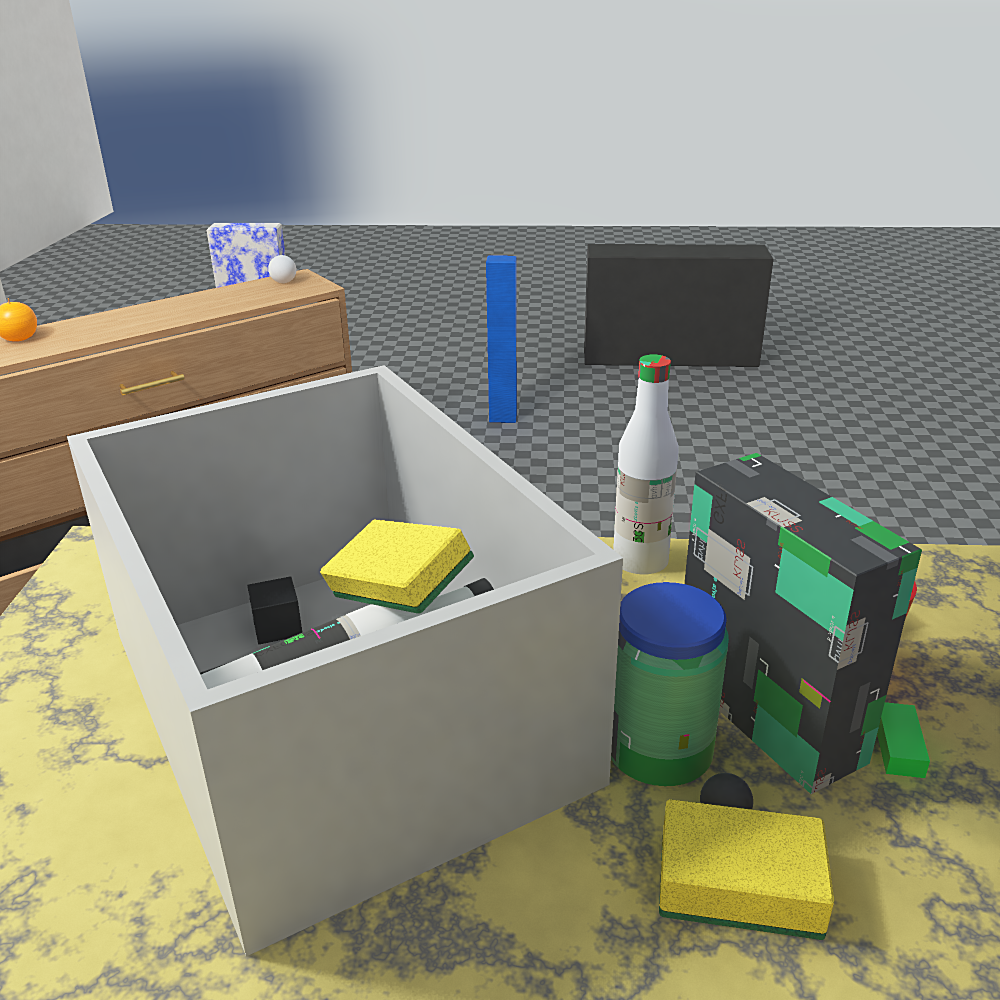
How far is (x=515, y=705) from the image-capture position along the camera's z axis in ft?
2.28

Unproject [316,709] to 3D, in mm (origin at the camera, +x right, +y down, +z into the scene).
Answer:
(-112, 128, 603)

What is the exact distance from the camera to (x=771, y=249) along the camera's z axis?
481.4 cm

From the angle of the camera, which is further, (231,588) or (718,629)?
(231,588)

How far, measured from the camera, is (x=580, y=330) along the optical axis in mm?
3909

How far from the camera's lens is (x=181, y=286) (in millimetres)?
4438

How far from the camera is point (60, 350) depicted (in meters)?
1.75

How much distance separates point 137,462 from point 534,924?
51.7 centimetres

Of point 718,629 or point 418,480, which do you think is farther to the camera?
point 418,480

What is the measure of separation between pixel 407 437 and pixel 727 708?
0.38m

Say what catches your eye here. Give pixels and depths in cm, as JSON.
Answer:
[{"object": "sponge", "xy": [398, 565], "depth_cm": 74.2}]

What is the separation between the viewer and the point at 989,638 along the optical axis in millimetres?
950

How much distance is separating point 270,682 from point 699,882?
321 mm

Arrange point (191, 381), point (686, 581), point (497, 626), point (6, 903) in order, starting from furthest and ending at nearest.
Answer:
point (191, 381), point (686, 581), point (6, 903), point (497, 626)

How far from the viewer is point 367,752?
641 millimetres

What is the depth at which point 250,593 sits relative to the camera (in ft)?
3.12

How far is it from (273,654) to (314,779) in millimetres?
125

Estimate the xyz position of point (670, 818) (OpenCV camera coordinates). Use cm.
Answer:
(12.3, 23.0, 71.4)
